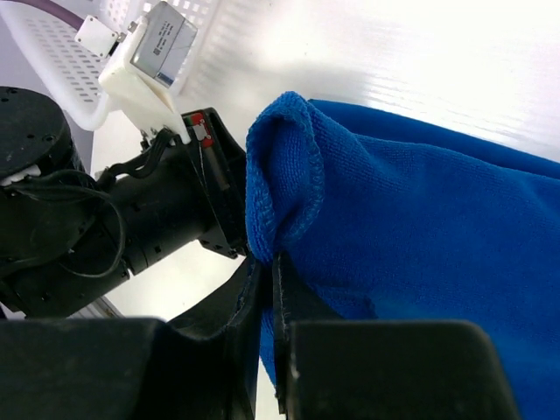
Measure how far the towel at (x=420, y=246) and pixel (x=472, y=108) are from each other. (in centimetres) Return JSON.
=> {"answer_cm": 11.2}
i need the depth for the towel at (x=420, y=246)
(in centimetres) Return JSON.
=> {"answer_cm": 17.7}
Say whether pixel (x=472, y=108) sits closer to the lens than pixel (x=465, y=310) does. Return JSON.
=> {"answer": false}
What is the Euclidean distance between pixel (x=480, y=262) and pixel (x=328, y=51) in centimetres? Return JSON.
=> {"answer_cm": 19.7}
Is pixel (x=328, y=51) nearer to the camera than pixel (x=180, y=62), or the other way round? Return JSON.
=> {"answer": "pixel (x=180, y=62)"}
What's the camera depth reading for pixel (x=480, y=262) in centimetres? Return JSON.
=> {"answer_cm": 18.1}
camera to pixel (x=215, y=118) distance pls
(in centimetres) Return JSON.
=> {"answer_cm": 21.1}
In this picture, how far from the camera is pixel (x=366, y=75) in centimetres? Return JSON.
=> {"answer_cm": 26.4}
